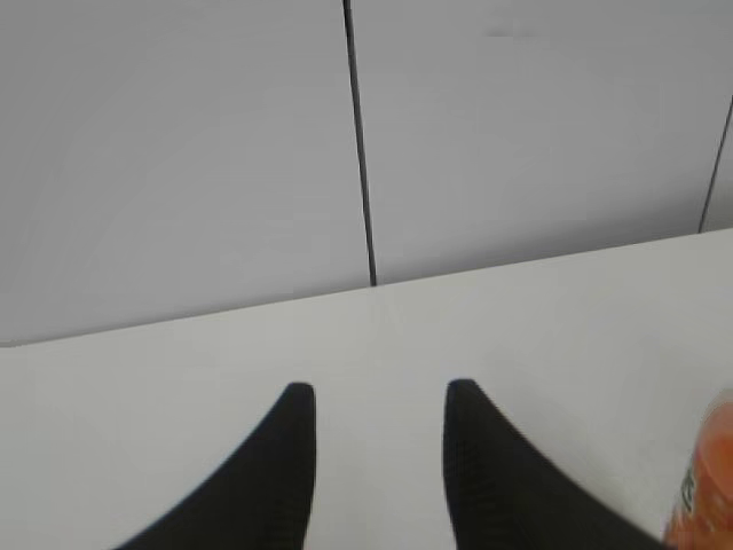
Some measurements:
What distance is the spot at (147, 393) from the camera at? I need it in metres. 0.463 m.
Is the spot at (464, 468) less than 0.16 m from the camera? Yes.
